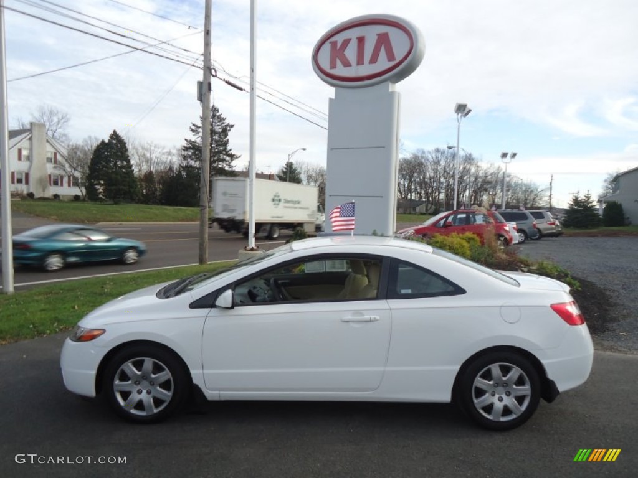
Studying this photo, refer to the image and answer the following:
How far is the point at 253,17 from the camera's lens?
45.0 feet

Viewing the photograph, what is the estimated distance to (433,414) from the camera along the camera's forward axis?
3.69 meters

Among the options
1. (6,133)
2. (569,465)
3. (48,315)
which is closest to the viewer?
(569,465)

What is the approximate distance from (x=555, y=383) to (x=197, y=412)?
2868mm

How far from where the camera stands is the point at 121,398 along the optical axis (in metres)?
3.46

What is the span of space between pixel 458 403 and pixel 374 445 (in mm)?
759

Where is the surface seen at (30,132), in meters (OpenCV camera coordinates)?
(-37.46, -13.78, 56.75)

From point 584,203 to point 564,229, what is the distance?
3.55 m

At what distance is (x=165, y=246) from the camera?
787 inches

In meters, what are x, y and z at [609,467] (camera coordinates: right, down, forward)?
(1.94, 1.53, 2.93)

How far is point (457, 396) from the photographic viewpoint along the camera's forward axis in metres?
3.40

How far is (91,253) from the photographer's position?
44.5ft

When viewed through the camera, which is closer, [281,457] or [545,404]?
[281,457]

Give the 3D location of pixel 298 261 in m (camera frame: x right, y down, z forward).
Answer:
(-0.17, 0.18, 3.58)

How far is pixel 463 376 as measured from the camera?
3365mm

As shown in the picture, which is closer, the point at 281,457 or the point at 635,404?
the point at 281,457

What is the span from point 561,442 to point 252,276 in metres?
2.64

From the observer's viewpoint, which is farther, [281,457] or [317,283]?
[317,283]

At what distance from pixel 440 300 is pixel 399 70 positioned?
6.84m

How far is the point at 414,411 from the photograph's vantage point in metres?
3.74

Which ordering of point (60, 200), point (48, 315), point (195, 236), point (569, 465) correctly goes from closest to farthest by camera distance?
point (569, 465) < point (48, 315) < point (195, 236) < point (60, 200)

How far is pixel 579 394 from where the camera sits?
13.4 ft

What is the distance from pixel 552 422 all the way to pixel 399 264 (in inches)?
69.6
